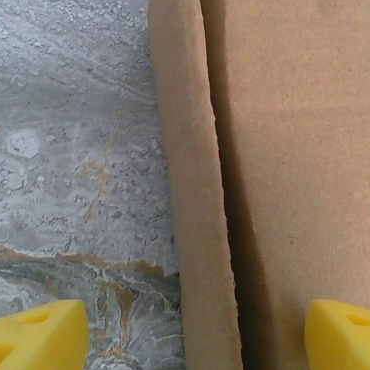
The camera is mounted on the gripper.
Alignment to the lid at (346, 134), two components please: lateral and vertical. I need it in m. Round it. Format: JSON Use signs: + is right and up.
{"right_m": 0.04, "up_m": 0.03}

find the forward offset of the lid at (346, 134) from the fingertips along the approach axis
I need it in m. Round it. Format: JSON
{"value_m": 0.04}

